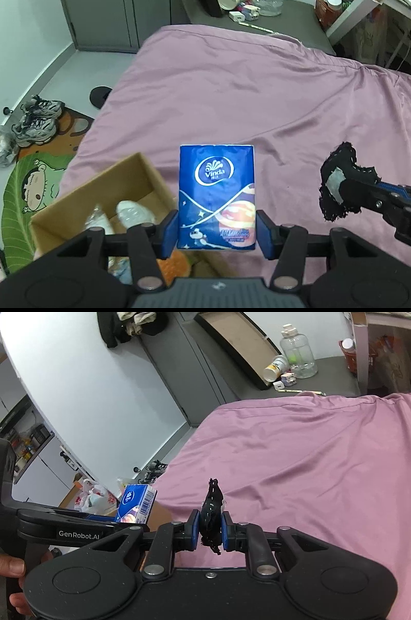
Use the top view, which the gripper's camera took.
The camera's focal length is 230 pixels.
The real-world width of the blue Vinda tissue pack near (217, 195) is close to 49mm.
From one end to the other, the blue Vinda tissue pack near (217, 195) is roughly 68mm.
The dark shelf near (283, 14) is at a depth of 703mm.
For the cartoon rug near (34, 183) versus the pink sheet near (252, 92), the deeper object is the cartoon rug.
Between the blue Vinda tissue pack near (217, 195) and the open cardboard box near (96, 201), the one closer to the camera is the blue Vinda tissue pack.
